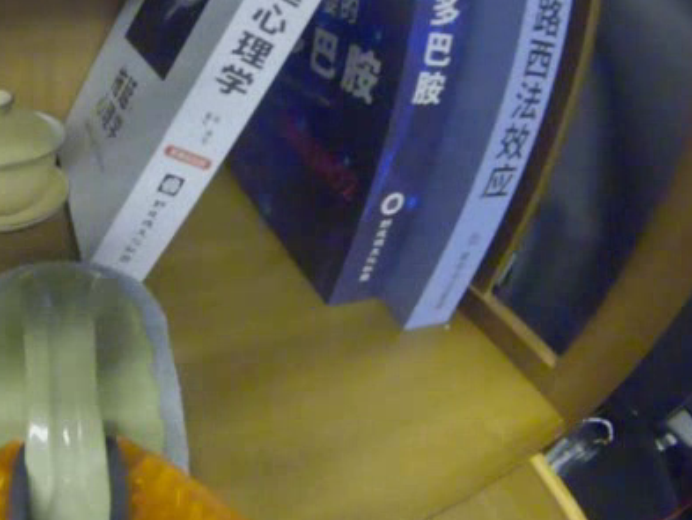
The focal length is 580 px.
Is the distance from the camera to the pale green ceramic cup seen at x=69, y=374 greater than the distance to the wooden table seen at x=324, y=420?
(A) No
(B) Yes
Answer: (A)
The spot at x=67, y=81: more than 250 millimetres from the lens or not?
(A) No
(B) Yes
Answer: (B)
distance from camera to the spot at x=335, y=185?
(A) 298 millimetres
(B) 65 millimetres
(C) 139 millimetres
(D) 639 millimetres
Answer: (A)
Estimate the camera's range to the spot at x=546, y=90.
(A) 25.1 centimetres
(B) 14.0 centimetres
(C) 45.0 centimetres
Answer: (A)
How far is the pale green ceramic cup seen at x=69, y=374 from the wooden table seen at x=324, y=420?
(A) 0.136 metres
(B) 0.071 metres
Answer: (A)
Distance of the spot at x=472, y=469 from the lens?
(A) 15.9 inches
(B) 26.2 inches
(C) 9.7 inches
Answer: (C)
